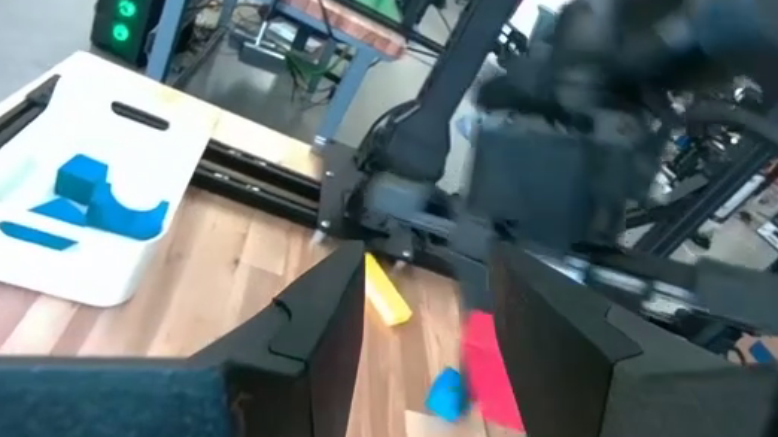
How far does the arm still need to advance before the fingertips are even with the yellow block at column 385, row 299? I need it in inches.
13.7 inches ahead.
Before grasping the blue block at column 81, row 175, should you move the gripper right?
nope
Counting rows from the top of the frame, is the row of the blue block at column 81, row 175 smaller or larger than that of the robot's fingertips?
The row number is smaller for the blue block at column 81, row 175.
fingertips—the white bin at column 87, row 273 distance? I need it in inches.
Estimated at 13.2 inches.
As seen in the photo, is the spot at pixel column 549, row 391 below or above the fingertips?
The spot at pixel column 549, row 391 appears below the fingertips in the photo.
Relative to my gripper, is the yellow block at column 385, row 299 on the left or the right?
Pretty sure it's left.
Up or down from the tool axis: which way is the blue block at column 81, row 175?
In the tool frame, pointing straight at the blue block at column 81, row 175 requires the gripper to move down.
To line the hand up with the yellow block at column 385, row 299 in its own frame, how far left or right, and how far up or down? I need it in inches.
The gripper should go 0.7 inches to the left and 9.5 inches down.
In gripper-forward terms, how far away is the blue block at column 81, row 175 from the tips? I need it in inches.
11.7 inches or so.
